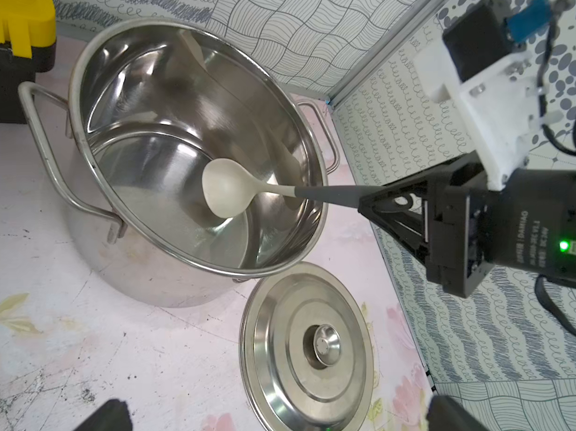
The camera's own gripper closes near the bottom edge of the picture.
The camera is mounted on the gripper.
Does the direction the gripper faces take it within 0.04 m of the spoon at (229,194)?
No
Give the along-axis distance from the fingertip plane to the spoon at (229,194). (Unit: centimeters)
To be level with the spoon at (229,194), the gripper must still advance 34.9 cm.
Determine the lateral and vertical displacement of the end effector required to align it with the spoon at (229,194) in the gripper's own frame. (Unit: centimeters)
The in-plane displacement from the gripper axis to the spoon at (229,194) amounts to 6.6 cm to the left and 5.7 cm down.
